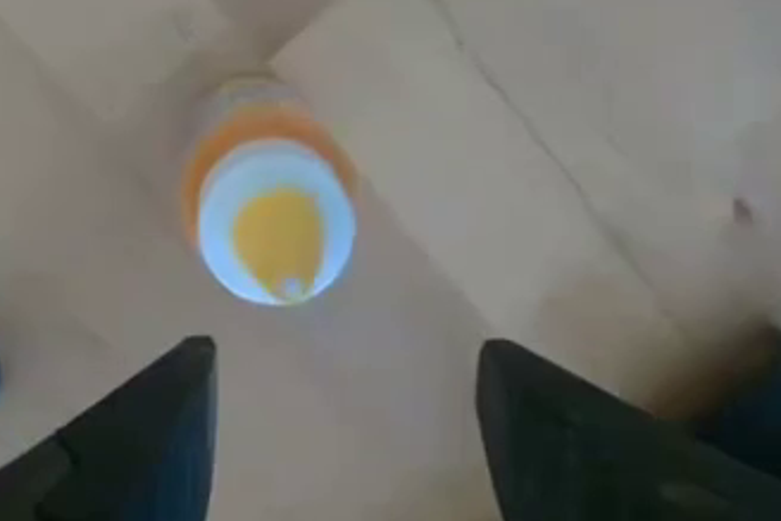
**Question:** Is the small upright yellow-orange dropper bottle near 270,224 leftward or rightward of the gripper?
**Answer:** Hmm, left.

